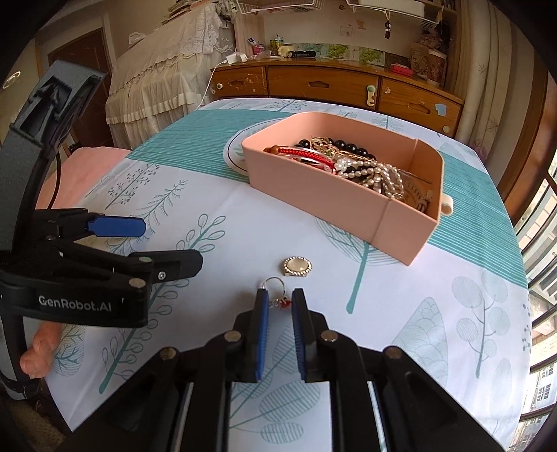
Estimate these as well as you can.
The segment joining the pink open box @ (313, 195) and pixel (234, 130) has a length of 23.2 cm.
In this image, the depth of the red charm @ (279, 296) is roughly 13.7 cm.
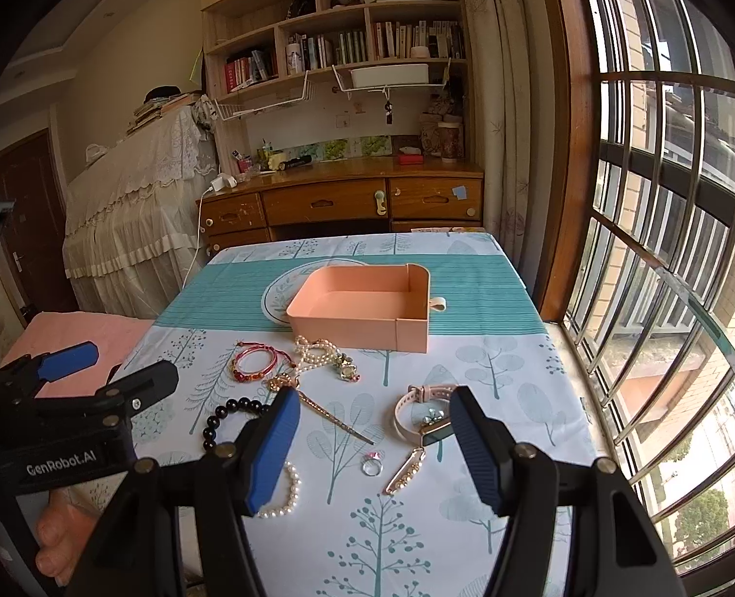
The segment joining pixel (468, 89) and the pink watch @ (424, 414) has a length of 124.5 cm.
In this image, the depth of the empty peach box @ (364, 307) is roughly 42.9 cm.
